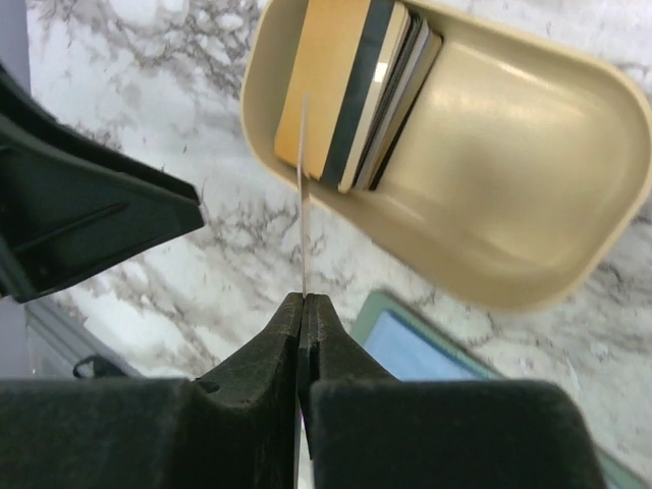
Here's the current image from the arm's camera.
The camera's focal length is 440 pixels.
- the spot at pixel (189, 63) range from camera: 12.8 in
- distance the spot at pixel (189, 63) to the spot at pixel (480, 423): 13.6 in
- depth of the tan oval dish at (513, 195): 8.1 in
